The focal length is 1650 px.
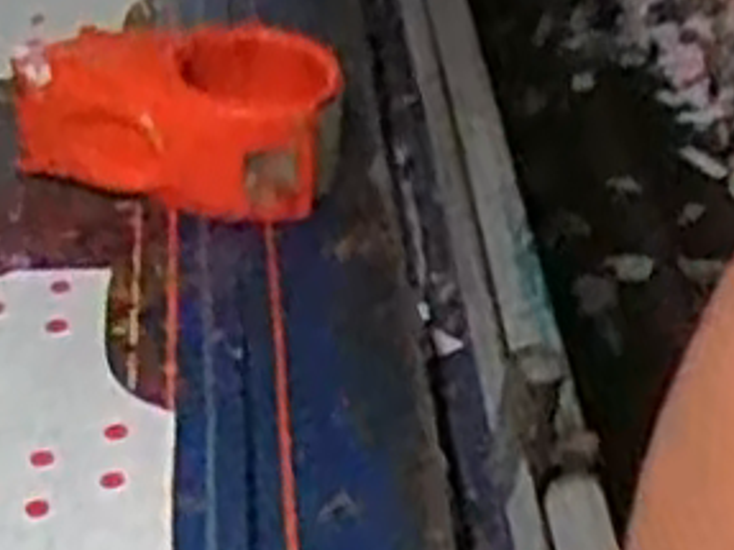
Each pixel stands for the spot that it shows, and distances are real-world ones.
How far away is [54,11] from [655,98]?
64.43 inches

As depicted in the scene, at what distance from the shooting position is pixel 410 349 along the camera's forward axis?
714mm

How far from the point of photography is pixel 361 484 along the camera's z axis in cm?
64.3

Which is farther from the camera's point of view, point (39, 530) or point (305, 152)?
point (305, 152)

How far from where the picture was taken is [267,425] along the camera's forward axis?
664mm

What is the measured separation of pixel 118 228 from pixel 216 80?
0.272 feet

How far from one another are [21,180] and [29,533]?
0.774 feet

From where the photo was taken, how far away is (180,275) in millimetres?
733

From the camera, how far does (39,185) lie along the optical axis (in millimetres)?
795

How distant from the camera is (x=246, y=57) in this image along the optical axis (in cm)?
78.8

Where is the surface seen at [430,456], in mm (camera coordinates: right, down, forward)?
(25, 73, 662)

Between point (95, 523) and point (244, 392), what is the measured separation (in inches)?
3.58

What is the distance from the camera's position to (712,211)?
228.7 cm

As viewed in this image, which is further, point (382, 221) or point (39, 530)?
point (382, 221)

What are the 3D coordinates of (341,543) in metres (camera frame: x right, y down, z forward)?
(-0.010, 0.101, 0.618)

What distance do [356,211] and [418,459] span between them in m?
0.17

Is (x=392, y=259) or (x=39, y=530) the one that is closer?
(x=39, y=530)

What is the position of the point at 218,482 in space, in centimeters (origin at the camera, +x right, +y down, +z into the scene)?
(-5.7, 8.0, 63.3)

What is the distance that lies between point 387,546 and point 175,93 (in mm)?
256

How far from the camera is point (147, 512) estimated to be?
2.056 feet

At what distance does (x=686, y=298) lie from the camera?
2134 millimetres
